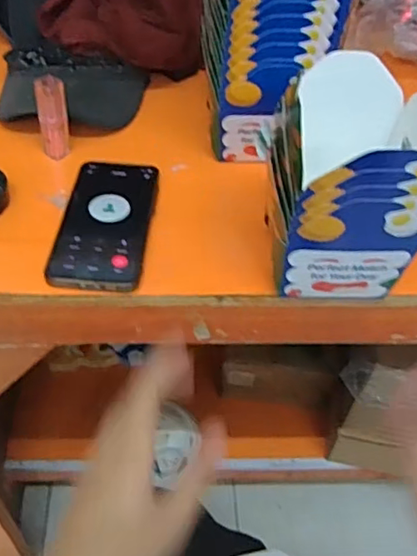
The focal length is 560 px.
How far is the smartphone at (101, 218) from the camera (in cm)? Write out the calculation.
Edge pixels: (115, 163), (89, 290)
True size across the view ≈ 11.7 cm
Apparent size = √((115 - 89)² + (290 - 163)²) = 130 px
Depth = focal length · true size / apparent size = 560 · 11.7 / 130 = 50.4 cm
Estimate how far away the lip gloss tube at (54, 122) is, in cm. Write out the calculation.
Edge pixels: (47, 75), (58, 159)
True size across the view ≈ 8.6 cm
Apparent size = √((58 - 47)² + (159 - 75)²) = 85 px
Depth = focal length · true size / apparent size = 560 · 8.6 / 85 = 56.7 cm
